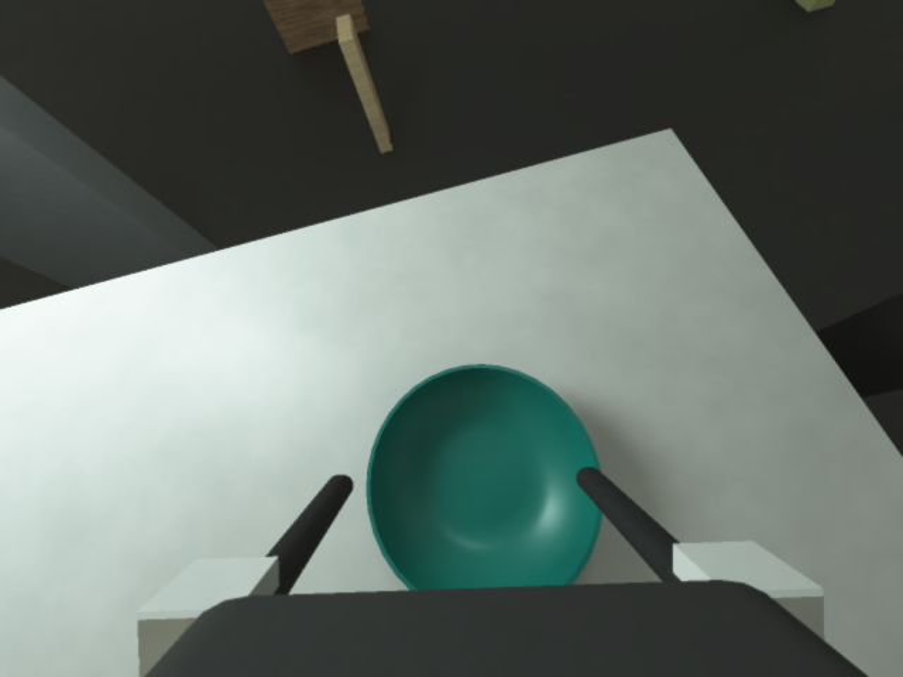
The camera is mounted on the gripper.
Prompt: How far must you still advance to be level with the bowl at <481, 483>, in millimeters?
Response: 87

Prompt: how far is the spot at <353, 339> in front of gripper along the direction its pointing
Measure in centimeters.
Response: 15.6

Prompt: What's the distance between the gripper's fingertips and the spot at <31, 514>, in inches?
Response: 16.4

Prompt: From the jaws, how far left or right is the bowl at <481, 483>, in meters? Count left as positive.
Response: -0.017

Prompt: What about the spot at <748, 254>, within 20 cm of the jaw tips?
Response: No.

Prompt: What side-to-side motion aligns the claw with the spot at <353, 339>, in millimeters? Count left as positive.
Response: 99

